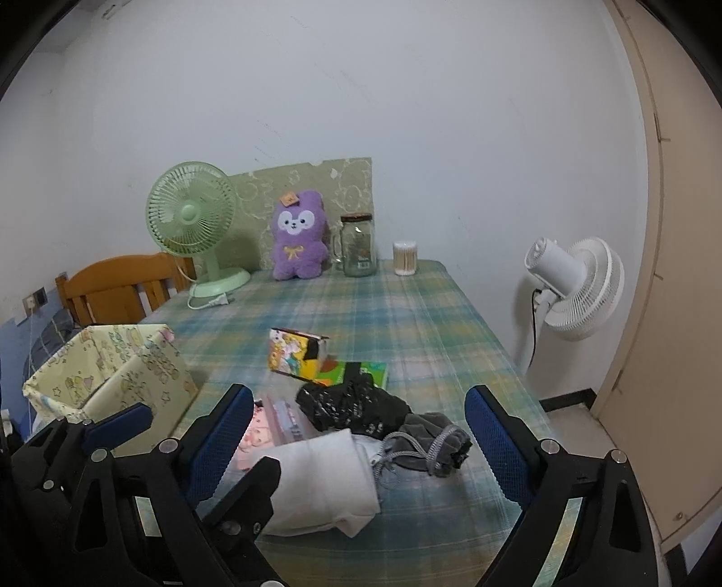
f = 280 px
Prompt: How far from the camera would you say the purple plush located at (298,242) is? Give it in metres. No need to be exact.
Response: 0.62

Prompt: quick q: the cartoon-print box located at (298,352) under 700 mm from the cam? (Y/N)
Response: Y

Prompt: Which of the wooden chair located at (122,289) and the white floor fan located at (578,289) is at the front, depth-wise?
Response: white floor fan

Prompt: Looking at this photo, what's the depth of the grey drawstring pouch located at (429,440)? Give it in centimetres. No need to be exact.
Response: 19

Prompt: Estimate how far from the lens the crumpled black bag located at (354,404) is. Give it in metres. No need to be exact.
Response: 0.22

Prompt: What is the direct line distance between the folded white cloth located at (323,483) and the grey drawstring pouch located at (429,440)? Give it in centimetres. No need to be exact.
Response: 9

